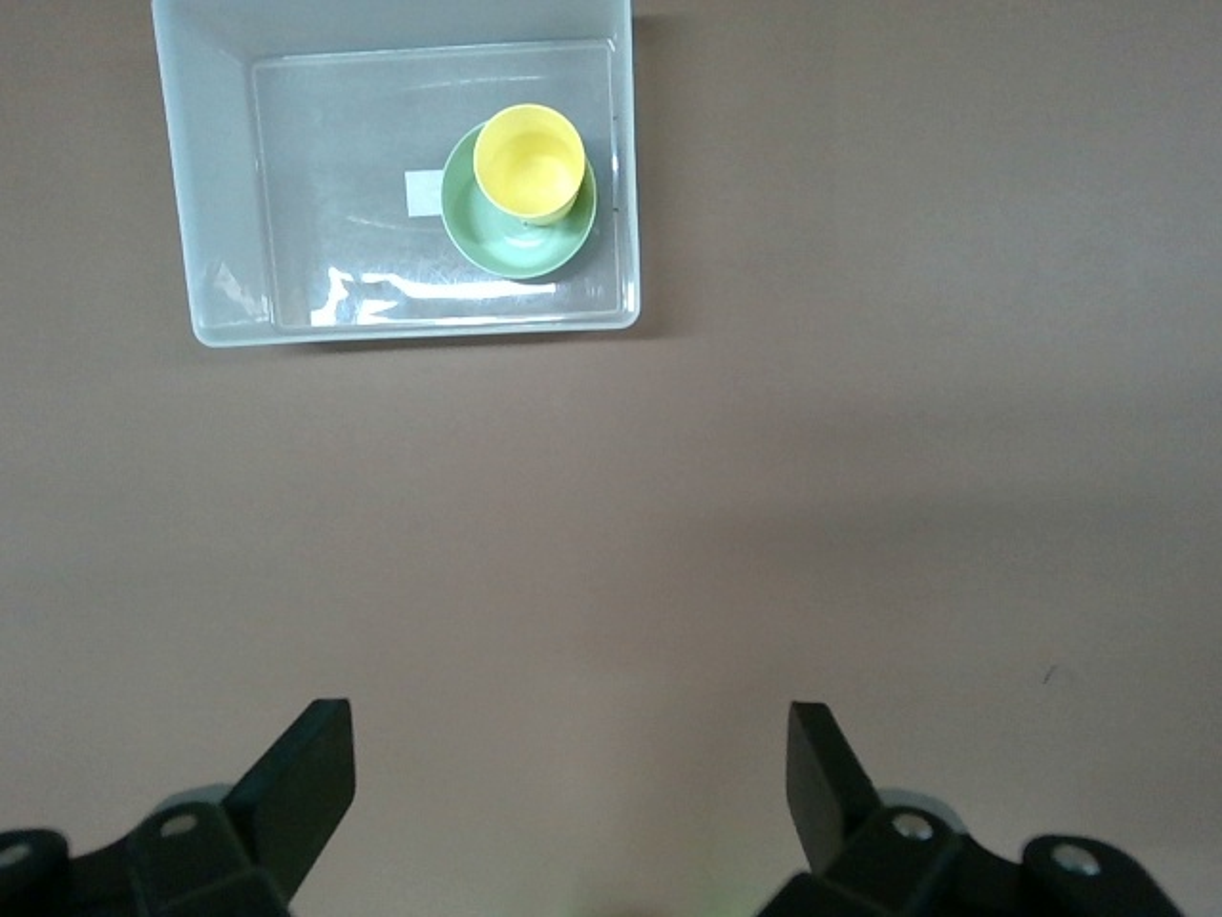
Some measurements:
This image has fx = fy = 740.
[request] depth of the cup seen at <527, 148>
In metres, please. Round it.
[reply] It's about 0.53 m away.
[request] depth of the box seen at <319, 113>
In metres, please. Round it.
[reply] It's about 0.59 m away.
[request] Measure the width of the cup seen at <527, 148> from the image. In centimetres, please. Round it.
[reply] The cup seen at <527, 148>: about 8 cm.
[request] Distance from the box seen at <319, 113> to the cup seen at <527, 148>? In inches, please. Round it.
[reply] It comes to 8 in.
